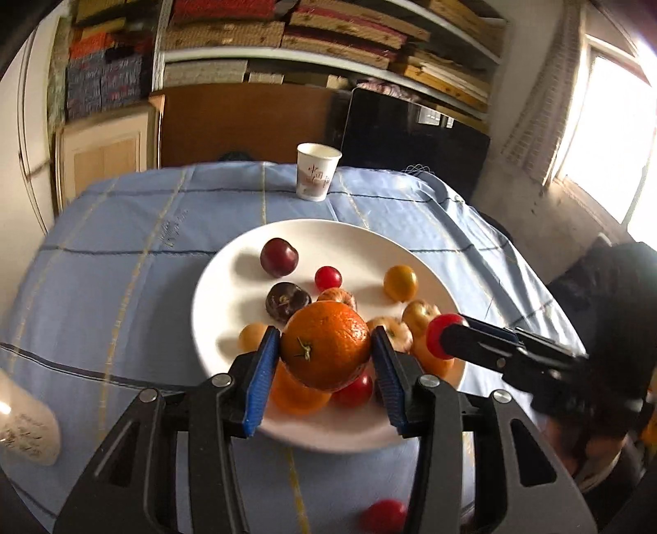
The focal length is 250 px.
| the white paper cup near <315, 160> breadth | 2.3 inches |
